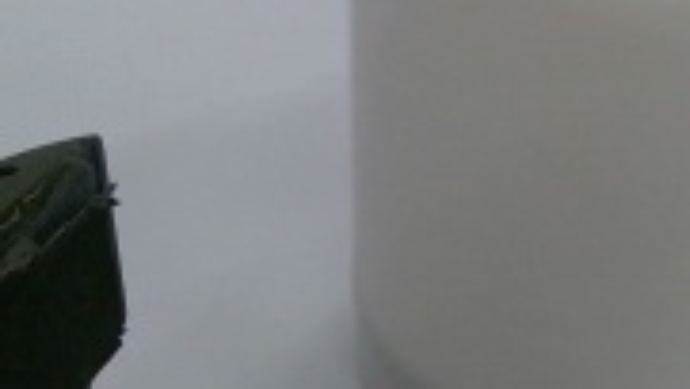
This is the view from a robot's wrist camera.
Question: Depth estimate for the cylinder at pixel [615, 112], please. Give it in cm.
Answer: Roughly 9.9 centimetres

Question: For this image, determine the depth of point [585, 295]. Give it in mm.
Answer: Roughly 121 millimetres

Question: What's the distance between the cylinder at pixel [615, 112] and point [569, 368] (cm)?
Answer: Roughly 5.1 centimetres

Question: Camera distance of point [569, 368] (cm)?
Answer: Roughly 13.3 centimetres

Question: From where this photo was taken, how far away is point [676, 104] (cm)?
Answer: Roughly 9.7 centimetres

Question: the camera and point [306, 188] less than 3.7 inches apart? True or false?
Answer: False

